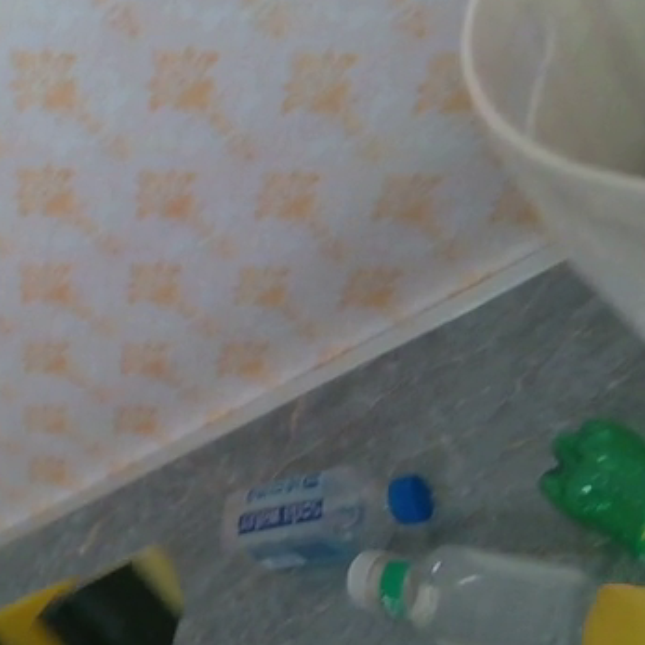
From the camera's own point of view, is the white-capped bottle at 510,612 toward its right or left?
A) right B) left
A)
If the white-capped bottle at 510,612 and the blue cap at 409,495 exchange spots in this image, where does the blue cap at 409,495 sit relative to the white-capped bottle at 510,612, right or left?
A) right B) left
A)
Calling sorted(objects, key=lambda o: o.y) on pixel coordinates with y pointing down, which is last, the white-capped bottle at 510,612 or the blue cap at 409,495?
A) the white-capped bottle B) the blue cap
A)
